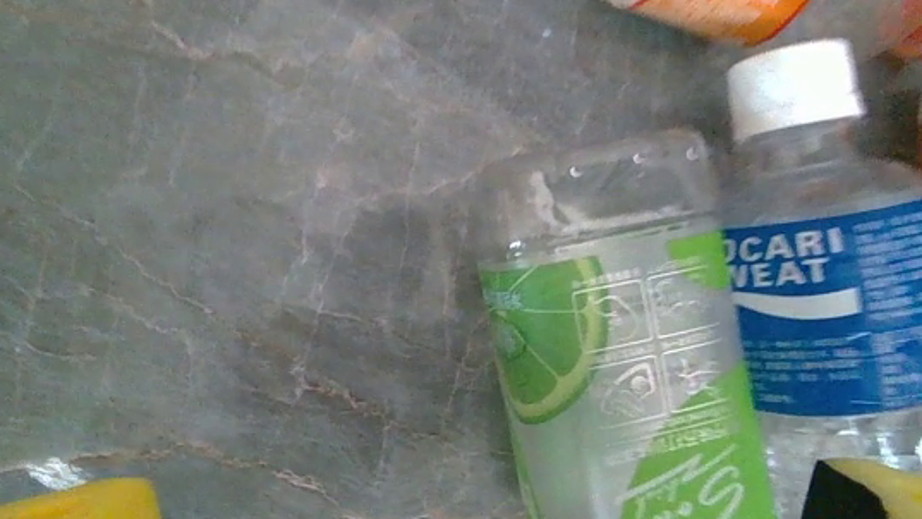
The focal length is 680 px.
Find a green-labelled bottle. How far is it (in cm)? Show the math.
Location: (636, 399)
Edge pixels: (509, 429), (748, 385)
Size in the image = √((748 - 509)² + (429 - 385)²) = 243 px
True size ≈ 5.5 cm
Distance from the camera = focal length × true size / size in the image = 680 × 5.5 / 243 = 15.4 cm
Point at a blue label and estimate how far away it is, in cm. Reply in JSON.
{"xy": [859, 305], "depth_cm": 15.1}
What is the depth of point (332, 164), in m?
0.194
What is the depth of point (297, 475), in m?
0.191
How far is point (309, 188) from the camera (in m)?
0.193
